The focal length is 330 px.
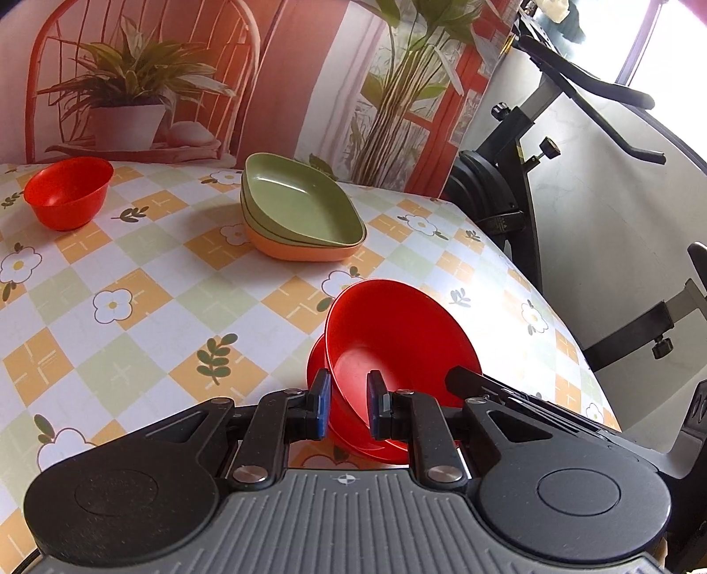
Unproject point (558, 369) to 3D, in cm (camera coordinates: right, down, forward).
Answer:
(29.4, 9.9, 38.5)

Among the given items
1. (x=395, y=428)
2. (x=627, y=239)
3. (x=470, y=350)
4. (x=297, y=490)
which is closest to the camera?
(x=297, y=490)

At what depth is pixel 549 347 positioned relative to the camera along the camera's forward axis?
1.357 feet

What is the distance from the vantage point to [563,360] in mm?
406

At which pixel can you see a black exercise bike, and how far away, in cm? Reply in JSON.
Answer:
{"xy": [522, 186], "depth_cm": 71.6}

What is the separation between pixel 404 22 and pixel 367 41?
8.9cm

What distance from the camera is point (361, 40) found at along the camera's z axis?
1.526 feet

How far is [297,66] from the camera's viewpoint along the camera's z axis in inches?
18.52

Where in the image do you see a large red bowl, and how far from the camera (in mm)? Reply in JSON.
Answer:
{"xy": [398, 336], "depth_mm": 230}

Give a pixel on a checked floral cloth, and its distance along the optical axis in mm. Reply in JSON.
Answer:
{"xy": [133, 309], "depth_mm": 244}

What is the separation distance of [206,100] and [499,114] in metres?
0.71

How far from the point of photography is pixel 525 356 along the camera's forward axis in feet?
1.23

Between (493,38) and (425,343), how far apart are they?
0.74 metres

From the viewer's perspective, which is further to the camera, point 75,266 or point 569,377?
point 569,377

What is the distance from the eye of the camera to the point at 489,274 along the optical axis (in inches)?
19.35

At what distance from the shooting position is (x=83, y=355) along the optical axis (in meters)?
0.20

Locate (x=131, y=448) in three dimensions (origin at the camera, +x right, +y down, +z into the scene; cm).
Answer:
(-5.1, 3.5, 6.0)

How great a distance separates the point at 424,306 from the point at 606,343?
652 mm

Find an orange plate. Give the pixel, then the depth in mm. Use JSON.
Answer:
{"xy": [301, 255], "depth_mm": 338}

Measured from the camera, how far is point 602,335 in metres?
0.80

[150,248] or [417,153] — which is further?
[417,153]

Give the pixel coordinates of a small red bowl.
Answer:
(66, 192)
